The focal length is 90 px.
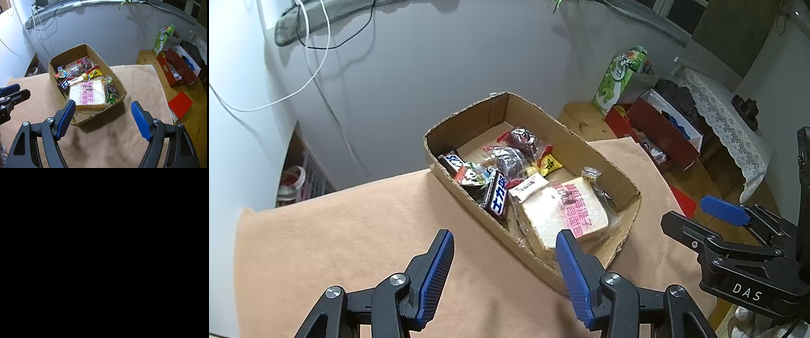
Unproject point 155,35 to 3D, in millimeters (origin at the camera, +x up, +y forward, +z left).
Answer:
(398, 591, -438)

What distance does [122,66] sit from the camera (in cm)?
33.9

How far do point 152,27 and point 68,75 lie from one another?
2.244ft

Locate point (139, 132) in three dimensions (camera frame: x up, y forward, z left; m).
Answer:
(-0.136, 0.217, -0.099)

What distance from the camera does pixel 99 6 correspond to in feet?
1.33

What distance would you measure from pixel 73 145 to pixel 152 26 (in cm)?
82.8

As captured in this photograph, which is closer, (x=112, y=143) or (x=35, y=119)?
(x=112, y=143)

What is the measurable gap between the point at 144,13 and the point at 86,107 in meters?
0.66

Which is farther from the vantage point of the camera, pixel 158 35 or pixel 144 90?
pixel 158 35

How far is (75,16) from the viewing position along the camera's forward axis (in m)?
0.45

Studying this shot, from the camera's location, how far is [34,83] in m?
0.31

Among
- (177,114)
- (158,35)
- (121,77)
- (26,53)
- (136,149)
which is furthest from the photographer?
(158,35)

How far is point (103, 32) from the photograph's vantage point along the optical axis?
0.58 m

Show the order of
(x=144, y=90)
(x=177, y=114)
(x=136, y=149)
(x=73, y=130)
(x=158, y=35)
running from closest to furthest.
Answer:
1. (x=136, y=149)
2. (x=73, y=130)
3. (x=144, y=90)
4. (x=177, y=114)
5. (x=158, y=35)

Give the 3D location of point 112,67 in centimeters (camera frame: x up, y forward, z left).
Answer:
(6.1, 33.9, -3.3)

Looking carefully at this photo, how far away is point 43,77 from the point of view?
32.8cm

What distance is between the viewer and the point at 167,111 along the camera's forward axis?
232mm

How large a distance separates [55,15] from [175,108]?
0.99 meters

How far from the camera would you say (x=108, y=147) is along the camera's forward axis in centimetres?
20.2

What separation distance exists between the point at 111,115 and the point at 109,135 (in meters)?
0.06

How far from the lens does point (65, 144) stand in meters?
0.20

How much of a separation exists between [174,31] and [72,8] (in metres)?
0.76

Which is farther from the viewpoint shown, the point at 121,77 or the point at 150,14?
the point at 150,14
